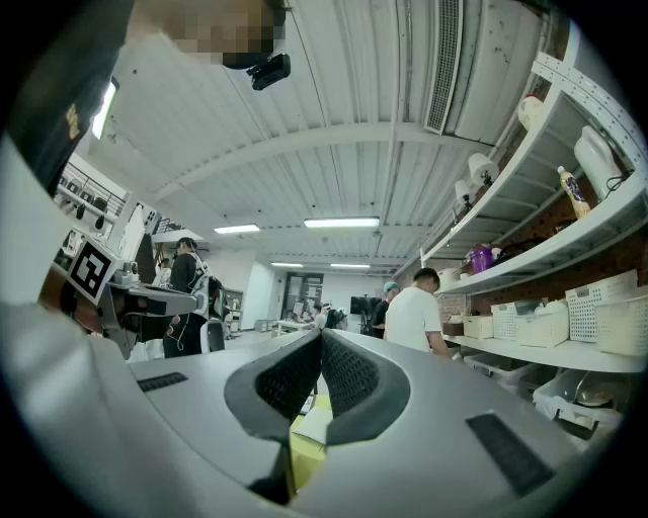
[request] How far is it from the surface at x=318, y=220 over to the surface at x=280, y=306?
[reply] 4.14 meters
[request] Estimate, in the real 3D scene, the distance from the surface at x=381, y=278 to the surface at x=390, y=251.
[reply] 1.65 meters
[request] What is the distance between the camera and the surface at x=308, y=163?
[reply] 1.82 meters
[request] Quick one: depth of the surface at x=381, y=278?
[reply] 5.62 meters
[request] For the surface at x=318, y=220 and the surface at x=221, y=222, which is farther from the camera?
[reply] The surface at x=221, y=222
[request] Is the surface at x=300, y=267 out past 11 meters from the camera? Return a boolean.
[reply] False
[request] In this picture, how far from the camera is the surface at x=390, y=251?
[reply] 4.35 meters
